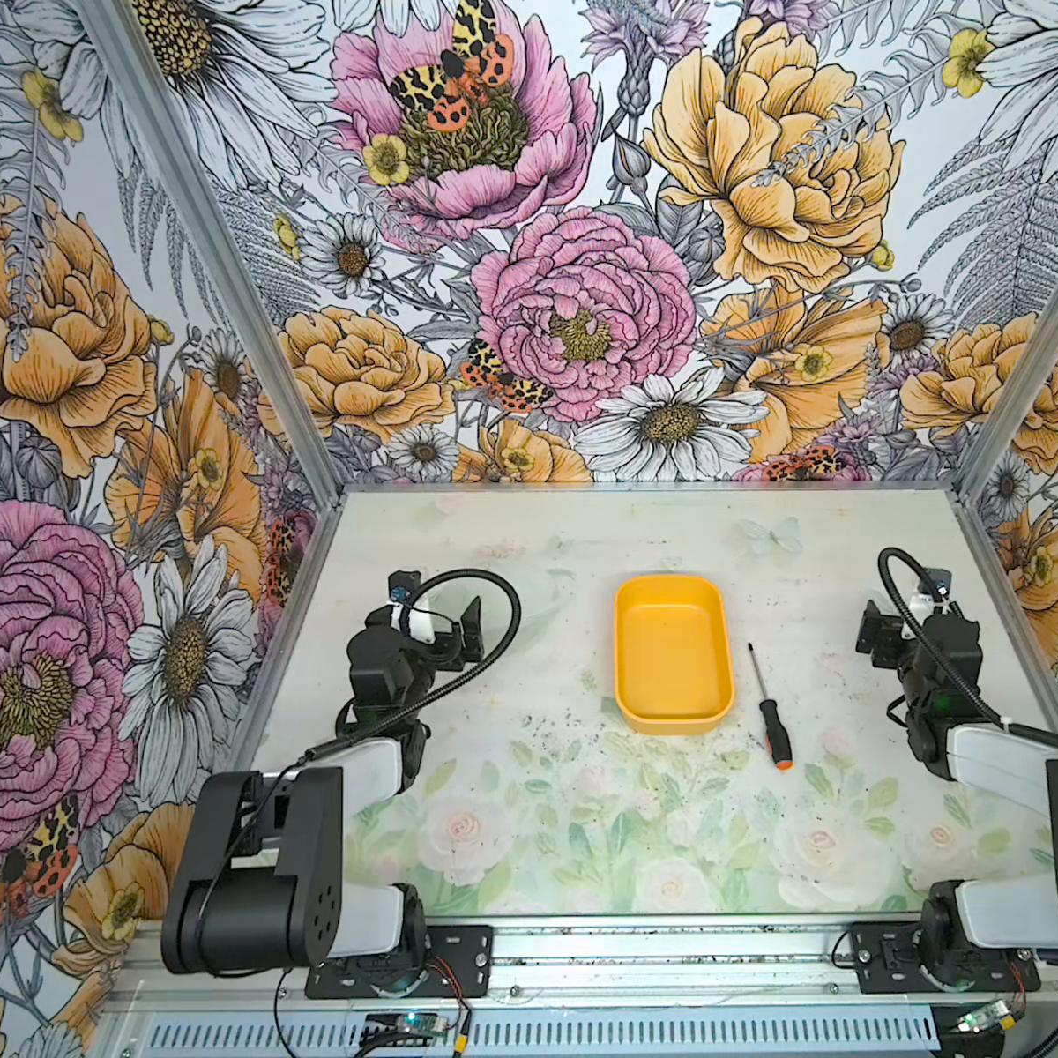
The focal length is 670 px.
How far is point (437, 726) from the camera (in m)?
0.937
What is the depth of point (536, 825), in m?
0.856
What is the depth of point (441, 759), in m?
0.905
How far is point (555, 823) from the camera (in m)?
0.853
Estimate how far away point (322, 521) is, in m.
1.258
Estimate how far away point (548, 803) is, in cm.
87.1
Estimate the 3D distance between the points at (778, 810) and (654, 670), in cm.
25.3
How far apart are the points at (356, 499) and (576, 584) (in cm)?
45.8
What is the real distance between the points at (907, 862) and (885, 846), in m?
0.029
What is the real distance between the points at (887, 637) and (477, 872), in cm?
58.4
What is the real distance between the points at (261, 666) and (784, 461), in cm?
95.7
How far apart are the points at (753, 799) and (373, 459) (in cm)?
88.0
